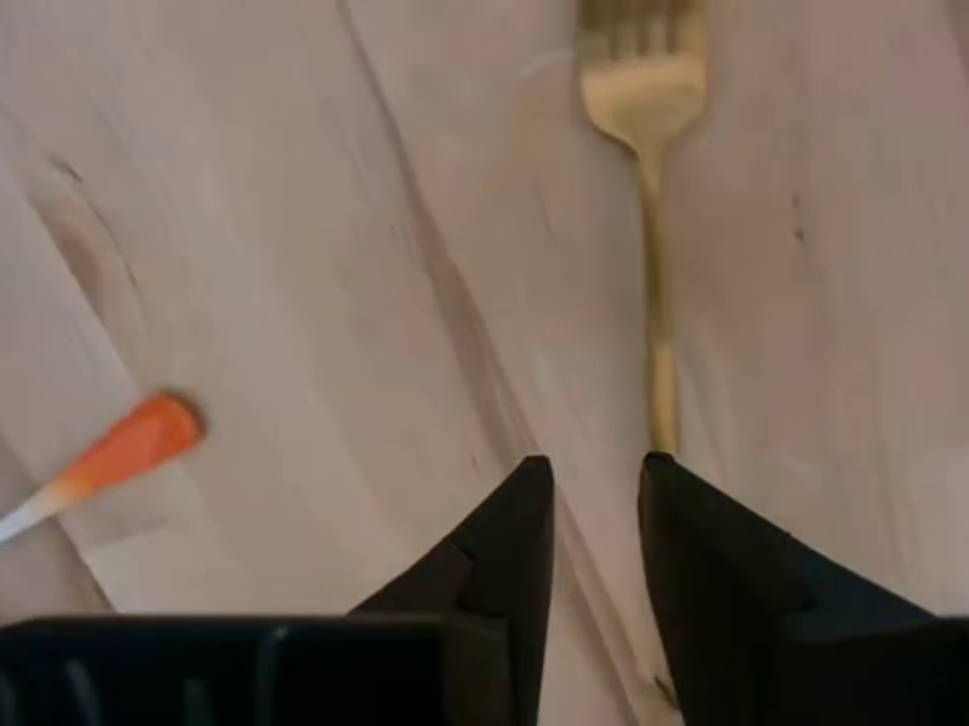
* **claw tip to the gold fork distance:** 0.094 meters
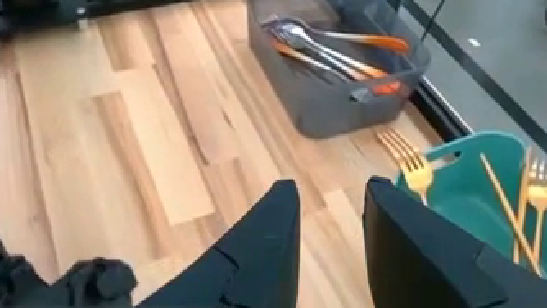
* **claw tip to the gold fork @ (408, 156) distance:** 0.336 meters
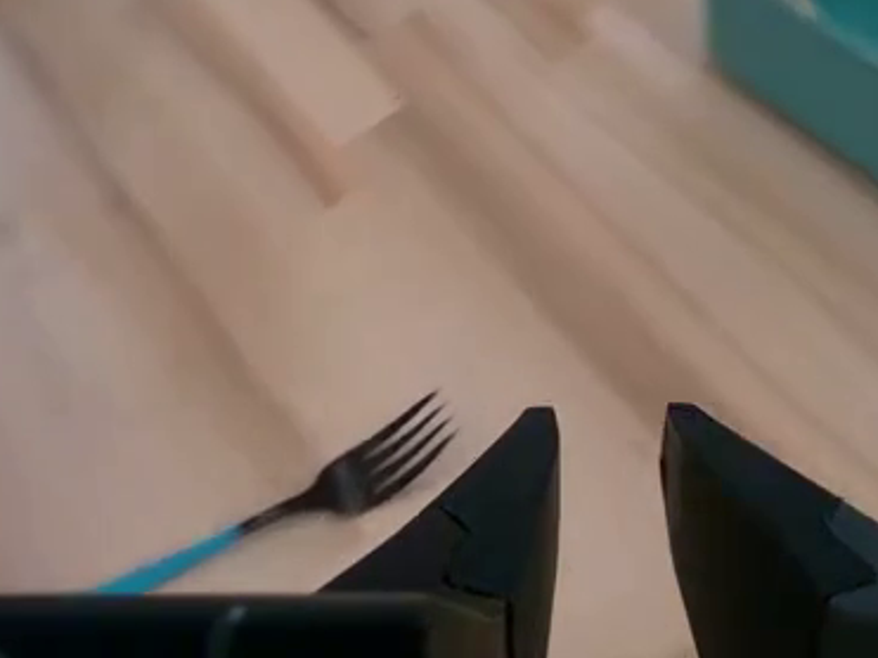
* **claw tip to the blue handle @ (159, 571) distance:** 0.255 meters
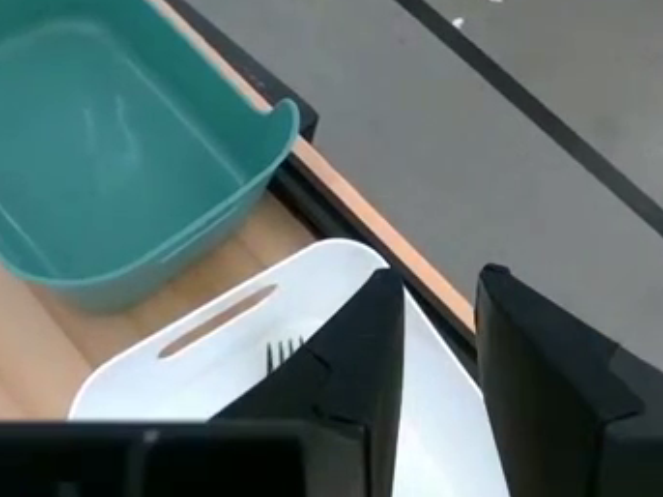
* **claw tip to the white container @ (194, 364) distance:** 0.204 meters
